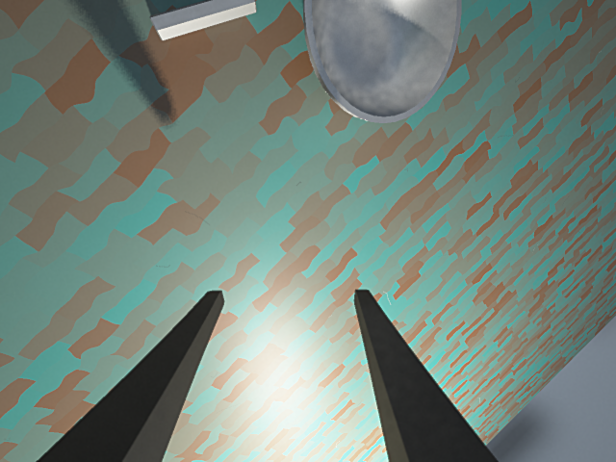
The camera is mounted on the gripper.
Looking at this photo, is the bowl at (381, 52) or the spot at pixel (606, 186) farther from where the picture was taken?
spot at pixel (606, 186)
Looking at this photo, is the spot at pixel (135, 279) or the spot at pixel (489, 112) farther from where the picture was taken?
spot at pixel (489, 112)
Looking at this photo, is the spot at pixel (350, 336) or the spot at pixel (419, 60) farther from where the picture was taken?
spot at pixel (350, 336)
